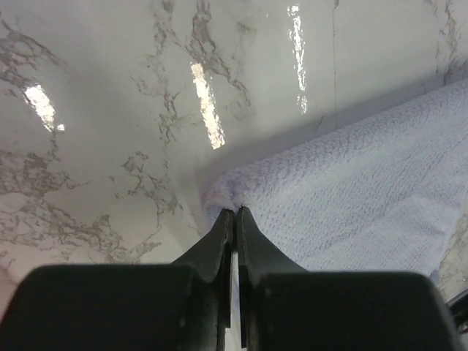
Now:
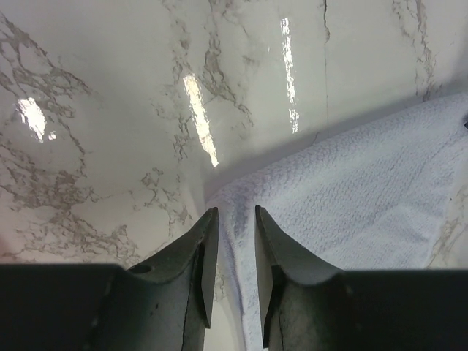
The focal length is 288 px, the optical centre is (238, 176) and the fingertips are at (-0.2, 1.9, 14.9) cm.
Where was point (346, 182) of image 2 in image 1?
[357, 175]
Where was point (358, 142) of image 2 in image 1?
[375, 133]
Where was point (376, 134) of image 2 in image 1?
[397, 124]
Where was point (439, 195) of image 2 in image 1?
[457, 184]
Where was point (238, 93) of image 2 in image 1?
[232, 67]
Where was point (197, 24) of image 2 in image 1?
out of view
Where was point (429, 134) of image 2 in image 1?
[455, 119]
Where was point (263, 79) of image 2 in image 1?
[261, 51]
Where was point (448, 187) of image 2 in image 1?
[466, 176]
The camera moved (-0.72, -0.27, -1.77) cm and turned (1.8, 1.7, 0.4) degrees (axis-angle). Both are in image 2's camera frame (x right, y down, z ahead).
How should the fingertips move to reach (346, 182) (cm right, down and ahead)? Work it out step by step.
Match in image 1: (357, 175)
Lens distortion: small
Without the rotation = (357, 175) rotated by (-1.8, -1.7, -0.4) degrees = (347, 183)
Parallax in x = 347 - 346 = 1 px, too small to triangulate
Depth ≈ 21.5 cm
Right of the camera = (x - centre x) × depth / focal length = (346 - 238) × 21.5 / 288 = 8.1 cm
Down from the camera = (y - centre y) × depth / focal length = (182 - 176) × 21.5 / 288 = 0.4 cm
From the fingertips = (right, down, depth) - fingertips = (8.1, 0.4, 21.5) - (-0.2, 1.9, 14.9) = (8.3, -1.5, 6.6) cm
Between the fingers? no
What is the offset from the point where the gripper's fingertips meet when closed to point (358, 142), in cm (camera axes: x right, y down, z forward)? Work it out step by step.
Match in image 1: (375, 133)
Lens distortion: small
Without the rotation = (375, 133) rotated by (-1.8, -1.7, -0.4) degrees = (364, 142)
Parallax in x = 364 - 358 = 6 px, too small to triangulate
Depth ≈ 20.1 cm
Right of the camera = (x - centre x) × depth / focal length = (358 - 238) × 20.1 / 288 = 8.4 cm
Down from the camera = (y - centre y) × depth / focal length = (142 - 176) × 20.1 / 288 = -2.4 cm
From the fingertips = (right, down, depth) - fingertips = (8.4, -2.4, 20.1) - (-0.2, 1.9, 14.9) = (8.6, -4.3, 5.2) cm
Between the fingers? no
